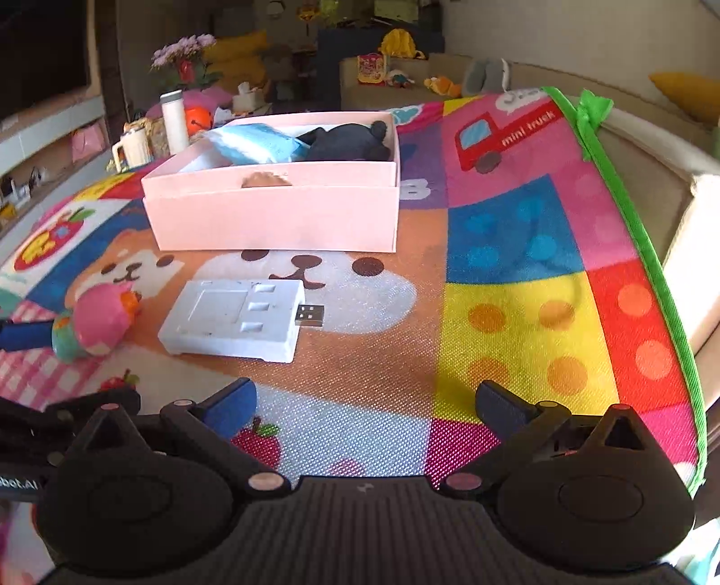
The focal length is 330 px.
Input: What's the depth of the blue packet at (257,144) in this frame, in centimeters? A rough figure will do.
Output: Close to 25 centimeters.
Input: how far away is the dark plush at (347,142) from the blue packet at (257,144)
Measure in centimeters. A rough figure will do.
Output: They're about 8 centimeters apart.
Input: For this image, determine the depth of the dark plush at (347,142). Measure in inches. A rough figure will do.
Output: Roughly 10 inches from the viewpoint.
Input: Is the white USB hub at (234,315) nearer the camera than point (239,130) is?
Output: yes
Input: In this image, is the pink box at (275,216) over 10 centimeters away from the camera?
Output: yes
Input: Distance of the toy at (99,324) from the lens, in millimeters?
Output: About 151 millimeters from the camera.
